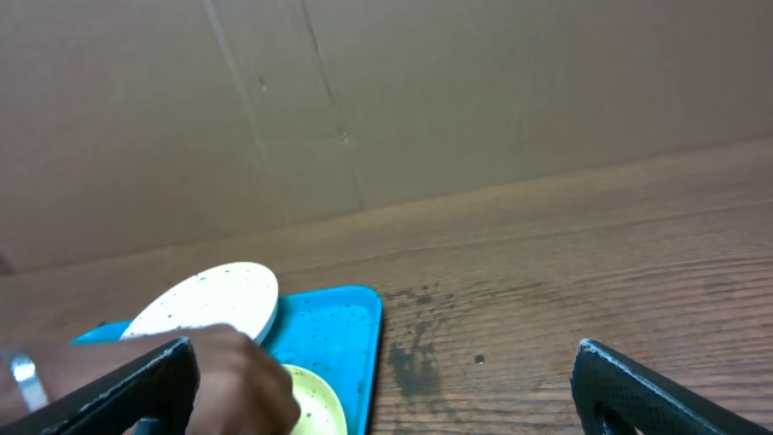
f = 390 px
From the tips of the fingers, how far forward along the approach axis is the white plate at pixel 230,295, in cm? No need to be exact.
32cm
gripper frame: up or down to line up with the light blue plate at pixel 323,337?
down
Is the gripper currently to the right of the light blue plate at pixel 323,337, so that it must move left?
yes
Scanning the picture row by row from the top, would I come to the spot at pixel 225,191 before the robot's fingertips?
yes
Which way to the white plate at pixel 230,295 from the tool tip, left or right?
left
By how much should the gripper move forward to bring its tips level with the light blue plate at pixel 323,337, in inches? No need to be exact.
9in
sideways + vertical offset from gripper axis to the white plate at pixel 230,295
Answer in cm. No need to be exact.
19cm to the left, 21cm down
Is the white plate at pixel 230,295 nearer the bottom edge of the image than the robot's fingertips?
no
